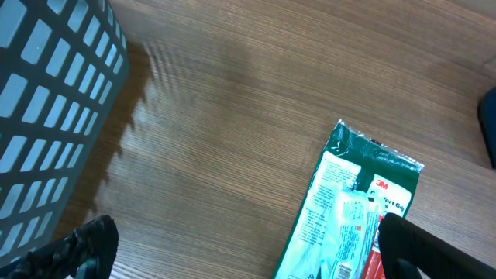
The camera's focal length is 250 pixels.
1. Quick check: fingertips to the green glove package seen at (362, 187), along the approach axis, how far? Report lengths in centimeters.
18.8 cm.
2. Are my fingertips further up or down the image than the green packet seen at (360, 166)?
Down.
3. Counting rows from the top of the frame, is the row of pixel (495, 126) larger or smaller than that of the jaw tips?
Smaller.
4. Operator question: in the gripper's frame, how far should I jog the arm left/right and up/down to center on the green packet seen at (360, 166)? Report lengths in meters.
Right: 0.145 m, then down: 0.100 m.
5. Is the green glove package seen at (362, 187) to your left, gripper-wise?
No.
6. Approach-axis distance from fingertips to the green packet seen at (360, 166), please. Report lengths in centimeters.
20.4 cm.
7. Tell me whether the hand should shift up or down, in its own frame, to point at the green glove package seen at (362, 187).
Down.
